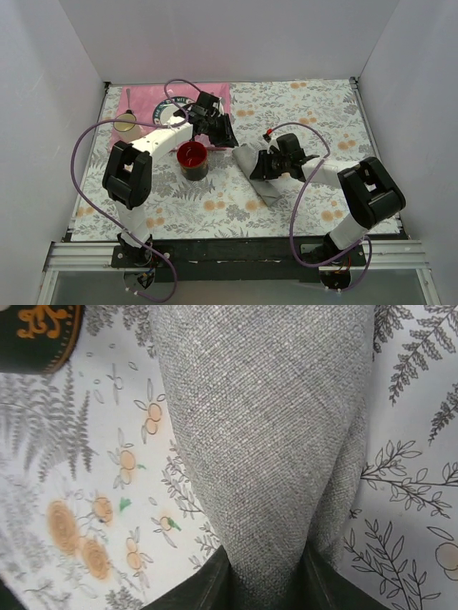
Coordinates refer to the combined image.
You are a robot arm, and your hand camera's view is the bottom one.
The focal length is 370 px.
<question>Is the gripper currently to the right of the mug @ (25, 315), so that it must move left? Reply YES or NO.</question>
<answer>YES</answer>
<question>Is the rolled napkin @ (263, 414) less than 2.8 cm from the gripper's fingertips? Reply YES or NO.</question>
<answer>NO</answer>
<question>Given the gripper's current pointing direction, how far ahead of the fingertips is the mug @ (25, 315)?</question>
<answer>~108 mm</answer>
